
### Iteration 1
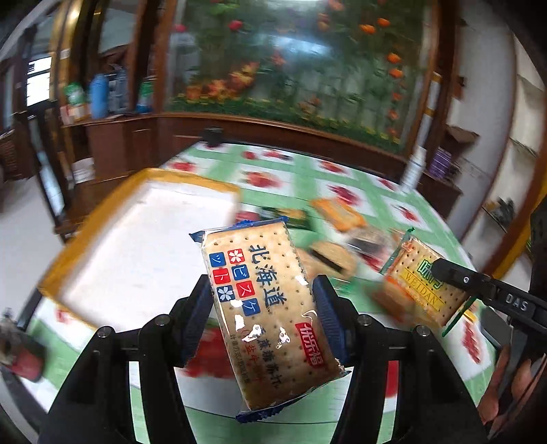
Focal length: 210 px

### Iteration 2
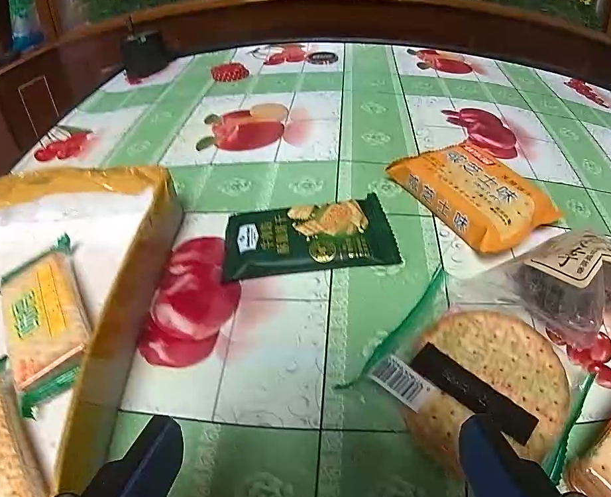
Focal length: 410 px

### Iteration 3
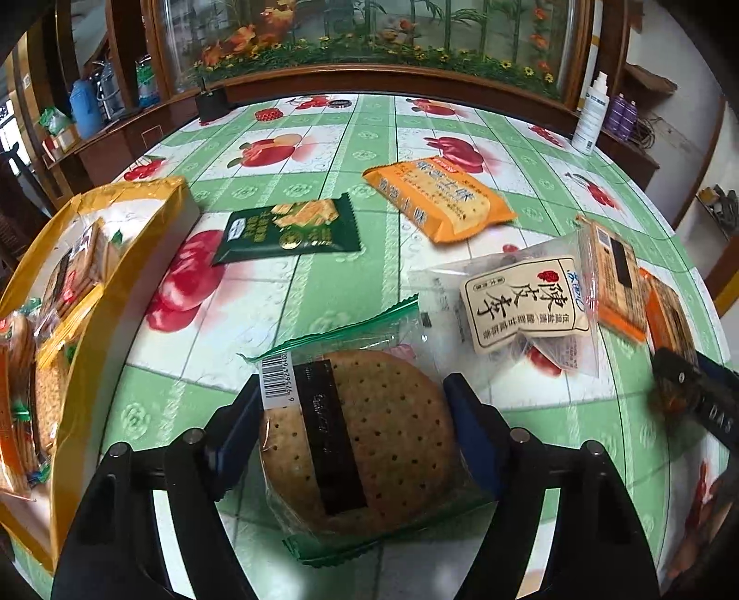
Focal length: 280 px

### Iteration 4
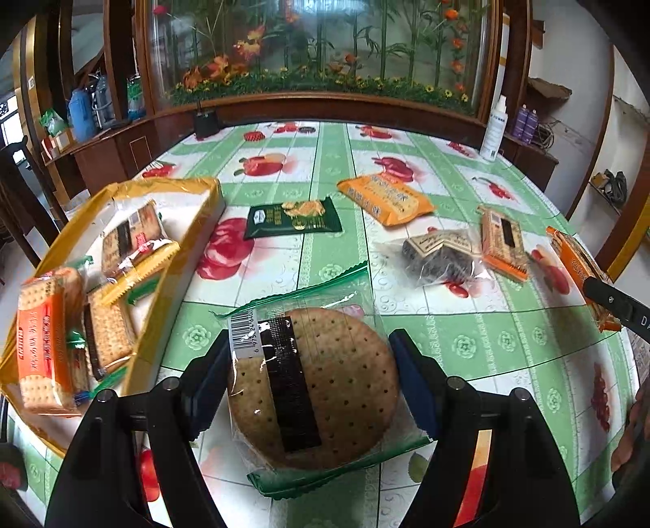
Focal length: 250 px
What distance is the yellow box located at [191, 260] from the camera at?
7.5 inches
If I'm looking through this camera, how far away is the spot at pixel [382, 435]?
3.1 inches
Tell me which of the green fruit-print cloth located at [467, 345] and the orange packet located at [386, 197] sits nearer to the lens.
the green fruit-print cloth
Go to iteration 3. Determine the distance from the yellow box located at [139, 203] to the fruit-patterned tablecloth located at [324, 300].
7.6 inches
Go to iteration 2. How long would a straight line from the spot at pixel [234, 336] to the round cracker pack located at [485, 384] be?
4.4 inches
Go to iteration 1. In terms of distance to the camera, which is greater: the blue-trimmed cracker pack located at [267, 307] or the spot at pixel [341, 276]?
the spot at pixel [341, 276]
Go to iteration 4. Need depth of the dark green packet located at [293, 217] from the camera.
9.4 inches
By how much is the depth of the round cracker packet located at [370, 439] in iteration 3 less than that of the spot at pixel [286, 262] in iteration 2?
4.7 inches
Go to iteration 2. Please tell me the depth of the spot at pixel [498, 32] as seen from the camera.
38.5 inches
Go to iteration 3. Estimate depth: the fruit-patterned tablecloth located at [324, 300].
5.8 inches
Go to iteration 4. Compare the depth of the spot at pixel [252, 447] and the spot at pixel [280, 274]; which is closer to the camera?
the spot at pixel [252, 447]
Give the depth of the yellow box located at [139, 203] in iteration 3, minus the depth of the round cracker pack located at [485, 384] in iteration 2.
1.6 inches
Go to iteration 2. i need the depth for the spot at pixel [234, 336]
7.3 inches
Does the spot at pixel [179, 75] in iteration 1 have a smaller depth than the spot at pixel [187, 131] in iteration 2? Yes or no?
no
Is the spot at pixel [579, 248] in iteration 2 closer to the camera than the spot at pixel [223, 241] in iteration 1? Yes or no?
no
